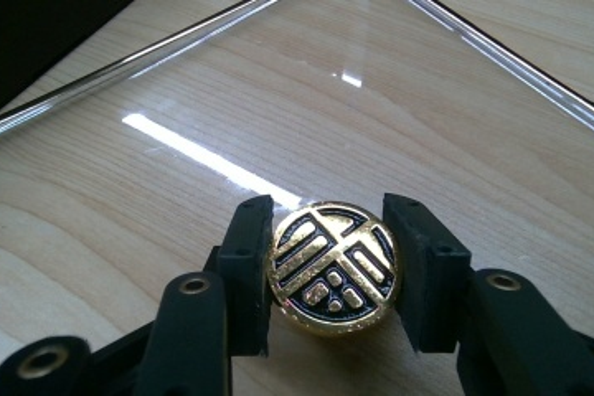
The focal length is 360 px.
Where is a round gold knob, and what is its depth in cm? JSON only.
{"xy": [330, 266], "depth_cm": 8.2}
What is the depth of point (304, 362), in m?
0.102
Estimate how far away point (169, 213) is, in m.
0.124
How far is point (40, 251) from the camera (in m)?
0.119
